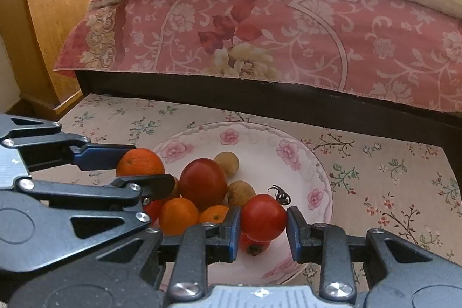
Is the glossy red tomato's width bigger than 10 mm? Yes
